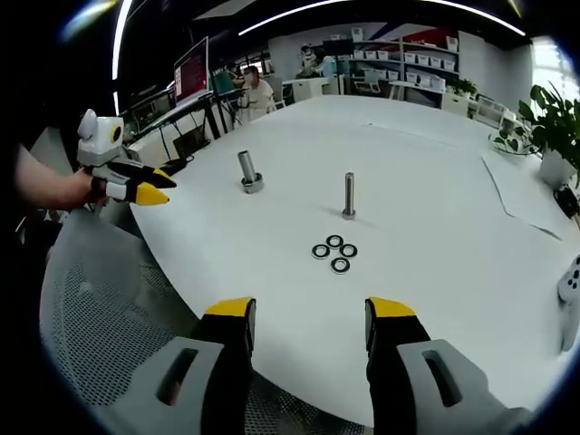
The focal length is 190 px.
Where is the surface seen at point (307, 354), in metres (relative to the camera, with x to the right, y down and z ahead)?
(0.005, 0.114, 0.129)

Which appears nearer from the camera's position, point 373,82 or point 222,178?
point 222,178

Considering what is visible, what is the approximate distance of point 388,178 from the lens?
0.945 feet

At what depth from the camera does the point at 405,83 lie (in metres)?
2.048

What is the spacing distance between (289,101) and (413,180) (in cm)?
369.4

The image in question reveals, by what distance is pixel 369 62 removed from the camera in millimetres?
3418

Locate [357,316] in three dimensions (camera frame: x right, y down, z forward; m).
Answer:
(0.049, 0.087, 0.147)

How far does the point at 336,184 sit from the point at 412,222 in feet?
0.426

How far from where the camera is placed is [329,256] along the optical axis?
20.0 centimetres

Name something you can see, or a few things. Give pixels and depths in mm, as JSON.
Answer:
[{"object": "stud", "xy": [349, 197], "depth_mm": 216}]

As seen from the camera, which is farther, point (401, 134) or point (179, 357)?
point (401, 134)

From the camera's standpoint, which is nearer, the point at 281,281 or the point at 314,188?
the point at 281,281

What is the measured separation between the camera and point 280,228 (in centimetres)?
24.0

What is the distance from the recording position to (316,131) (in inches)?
19.22

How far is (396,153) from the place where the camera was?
0.347 metres

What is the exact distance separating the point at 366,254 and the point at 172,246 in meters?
0.272

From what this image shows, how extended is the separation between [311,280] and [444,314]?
14.0cm

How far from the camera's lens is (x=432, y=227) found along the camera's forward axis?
0.661ft
